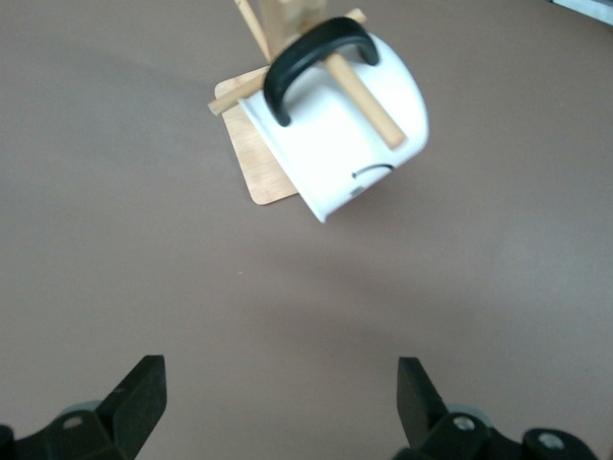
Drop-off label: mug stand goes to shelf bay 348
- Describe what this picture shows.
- A mug sits on a wooden stand with pegs on a plain brownish-grey surface, with two gripper fingers reaching in from the bottom of the view.
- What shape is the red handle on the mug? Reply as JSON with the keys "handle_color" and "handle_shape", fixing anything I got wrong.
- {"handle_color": "black, not red", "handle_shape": "curved"}
- How far does the point at (527, 313) lie from the point of view of this shot in millimetres? A rough figure will do. Don't use digits.
- Five hundred twenty-four millimetres.
- From this vantage point, how far off is the point at (293, 278) in millimetres? A rough figure will do. Don't use digits.
- Five hundred thirteen millimetres.
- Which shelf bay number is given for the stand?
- Shelf bay 348
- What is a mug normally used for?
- It is used for drinking beverages such as coffee or tea.
- Can you see whether the wooden peg at (362, 100) or the point at (87, 48) is farther from the camera?
- The point at (87, 48).
